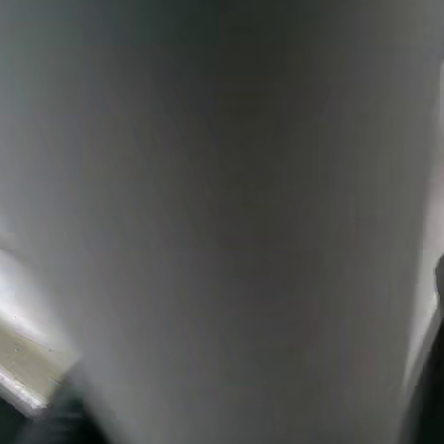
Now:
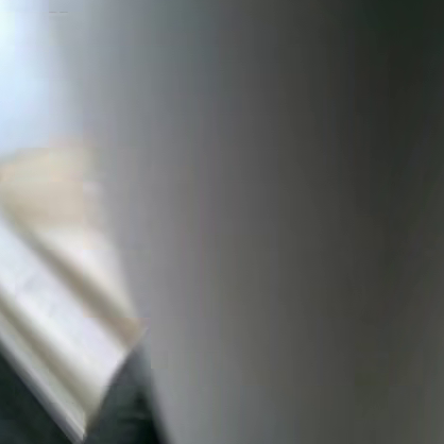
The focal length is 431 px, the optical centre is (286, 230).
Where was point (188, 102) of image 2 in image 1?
out of view
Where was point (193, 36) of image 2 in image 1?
out of view
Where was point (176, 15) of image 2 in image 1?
out of view
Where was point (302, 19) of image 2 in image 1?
out of view
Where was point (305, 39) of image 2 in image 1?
out of view
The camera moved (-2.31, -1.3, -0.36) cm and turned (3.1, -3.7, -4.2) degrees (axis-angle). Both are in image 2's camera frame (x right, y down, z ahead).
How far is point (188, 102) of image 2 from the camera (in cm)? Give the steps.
Match in image 1: out of view, so can't triangulate
Depth ≈ 5.1 cm
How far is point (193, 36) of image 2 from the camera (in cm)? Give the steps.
Match in image 1: out of view, so can't triangulate
Depth ≈ 4.8 cm
